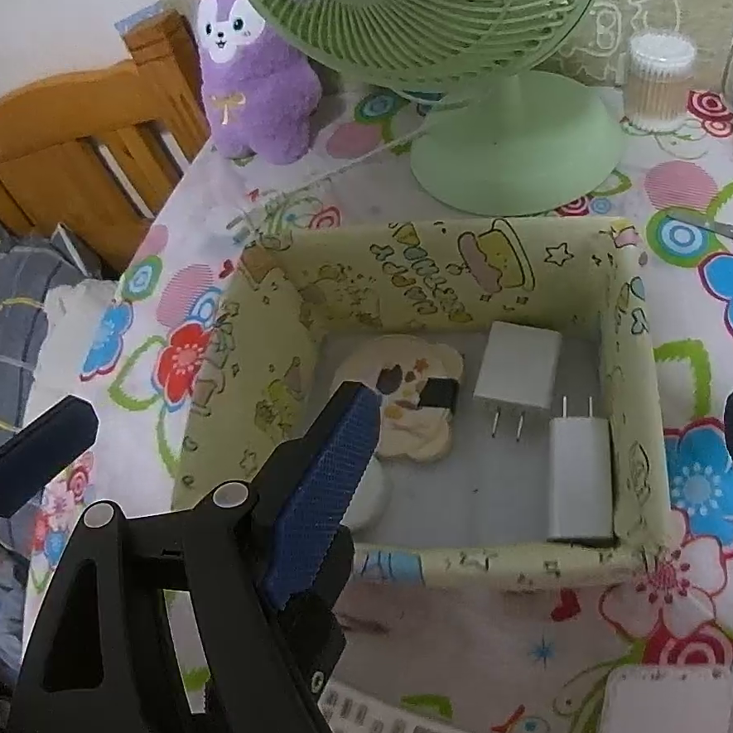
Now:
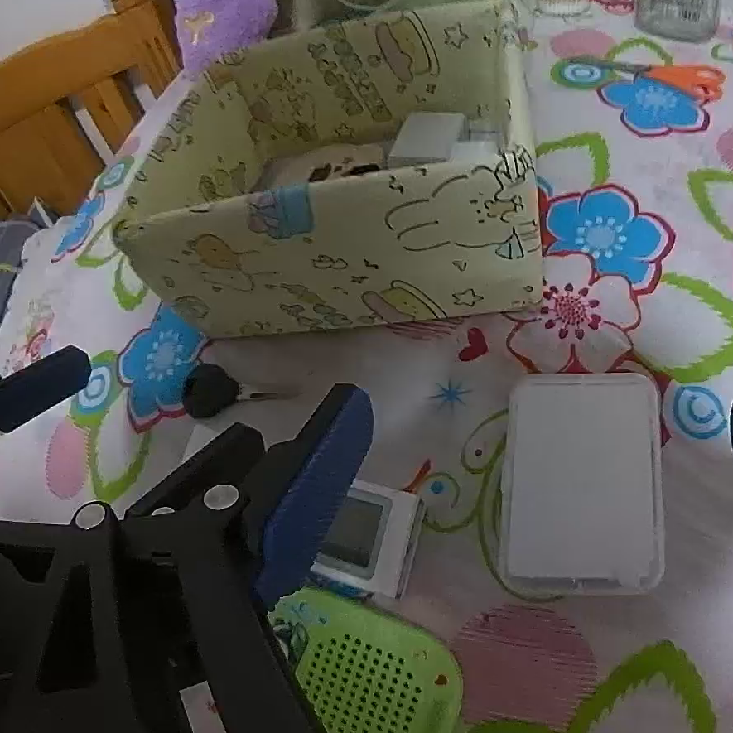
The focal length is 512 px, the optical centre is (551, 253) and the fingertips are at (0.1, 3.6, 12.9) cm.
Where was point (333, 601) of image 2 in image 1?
out of view
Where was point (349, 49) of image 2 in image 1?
[423, 255]
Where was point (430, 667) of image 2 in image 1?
out of view
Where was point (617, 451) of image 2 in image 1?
out of view
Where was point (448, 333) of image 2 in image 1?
[542, 591]
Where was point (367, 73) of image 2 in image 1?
[445, 279]
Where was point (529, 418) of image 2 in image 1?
[626, 705]
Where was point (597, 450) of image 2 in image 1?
[679, 731]
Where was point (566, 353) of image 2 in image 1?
[653, 617]
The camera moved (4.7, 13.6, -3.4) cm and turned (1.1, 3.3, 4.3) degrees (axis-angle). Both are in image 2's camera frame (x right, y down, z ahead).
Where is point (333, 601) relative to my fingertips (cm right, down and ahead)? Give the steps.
In image 1: out of view, so can't triangulate
Estimated depth ≈ 15.7 cm
Right of the camera ≈ -8.8 cm
Down from the camera ≈ 14.1 cm
From the fingertips = (right, down, depth) − fingertips = (-8.8, 14.1, 15.7) − (0.1, 3.6, 12.9) = (-8.9, 10.5, 2.8) cm
Between the fingers? no
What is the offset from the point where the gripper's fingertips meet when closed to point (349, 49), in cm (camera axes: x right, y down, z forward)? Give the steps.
In image 1: (423, 255)
Lens distortion: too large to triangulate
Estimated depth ≈ 27.8 cm
Right of the camera ≈ -12.4 cm
Down from the camera ≈ -12.5 cm
From the fingertips = (right, down, depth) − fingertips = (-12.4, -12.5, 27.8) − (0.1, 3.6, 12.9) = (-12.5, -16.1, 14.9) cm
Between the fingers? no
